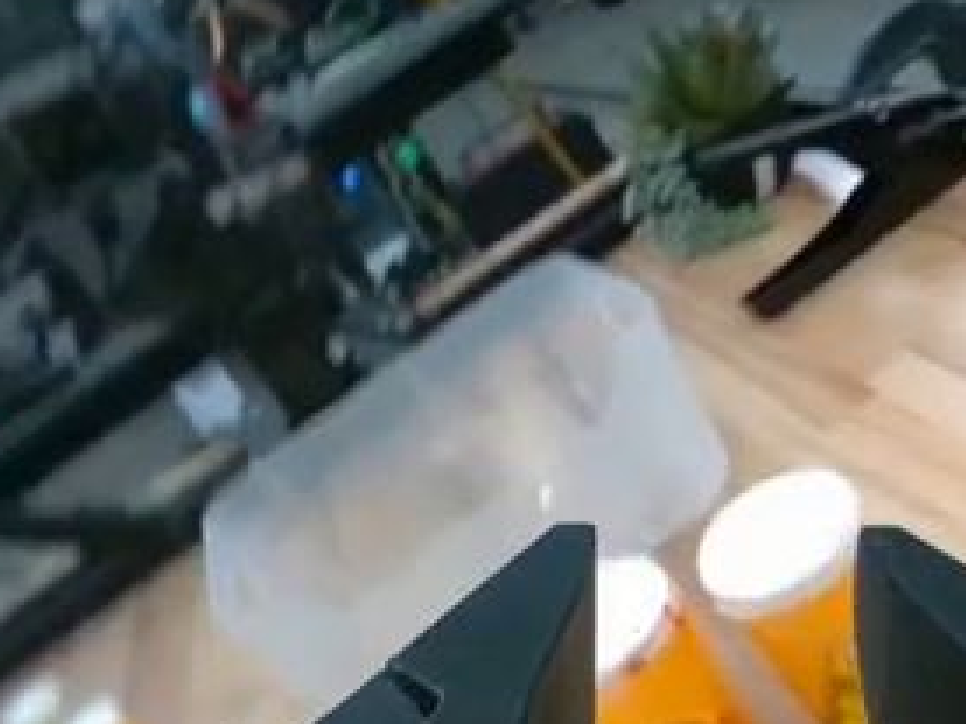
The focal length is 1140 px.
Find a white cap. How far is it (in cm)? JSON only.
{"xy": [785, 529], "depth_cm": 29.0}
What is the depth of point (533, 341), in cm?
52.3
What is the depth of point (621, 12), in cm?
466.3
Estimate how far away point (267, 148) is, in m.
0.534
